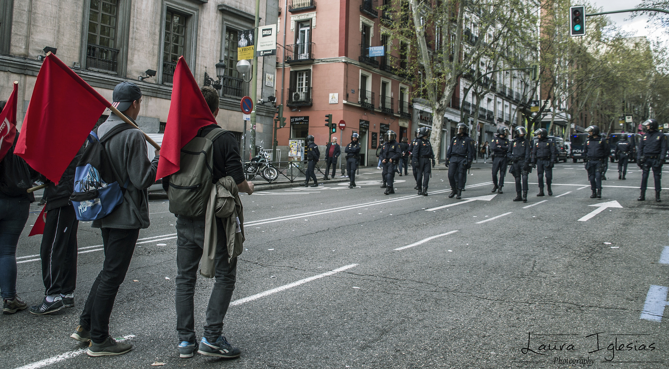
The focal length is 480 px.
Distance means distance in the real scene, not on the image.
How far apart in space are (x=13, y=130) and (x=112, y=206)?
1.61 metres

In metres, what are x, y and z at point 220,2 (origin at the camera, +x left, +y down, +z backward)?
(5.51, -8.74, -22.86)

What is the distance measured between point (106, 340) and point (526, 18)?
100.0ft

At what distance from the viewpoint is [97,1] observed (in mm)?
18609

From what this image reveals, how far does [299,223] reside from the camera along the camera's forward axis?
8719mm

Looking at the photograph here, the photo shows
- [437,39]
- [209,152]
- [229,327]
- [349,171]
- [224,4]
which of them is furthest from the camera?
[437,39]

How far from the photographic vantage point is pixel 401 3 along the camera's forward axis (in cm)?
3225

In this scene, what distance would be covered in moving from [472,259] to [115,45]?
59.6 ft

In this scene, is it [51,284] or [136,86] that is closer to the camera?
[136,86]

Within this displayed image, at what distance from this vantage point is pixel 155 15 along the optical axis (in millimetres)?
20266

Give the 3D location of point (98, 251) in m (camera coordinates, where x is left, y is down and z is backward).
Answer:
(3.06, 0.87, -6.17)

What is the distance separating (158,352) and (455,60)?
26897 millimetres

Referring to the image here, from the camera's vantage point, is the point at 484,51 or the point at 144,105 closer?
the point at 144,105

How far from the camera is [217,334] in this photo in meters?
3.08

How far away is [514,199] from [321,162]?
69.1 ft

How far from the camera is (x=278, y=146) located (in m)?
35.8

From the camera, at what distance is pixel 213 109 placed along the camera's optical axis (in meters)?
3.37

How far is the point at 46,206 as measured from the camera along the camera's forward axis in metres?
3.97

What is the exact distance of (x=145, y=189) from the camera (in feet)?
10.8

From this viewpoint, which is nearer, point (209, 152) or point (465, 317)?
point (209, 152)

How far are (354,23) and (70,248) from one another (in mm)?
31670

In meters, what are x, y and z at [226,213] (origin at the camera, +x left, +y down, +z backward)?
(0.68, 0.18, -3.01)

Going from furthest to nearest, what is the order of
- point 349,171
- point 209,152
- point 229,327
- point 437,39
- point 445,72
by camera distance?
point 437,39 > point 445,72 > point 349,171 > point 229,327 > point 209,152
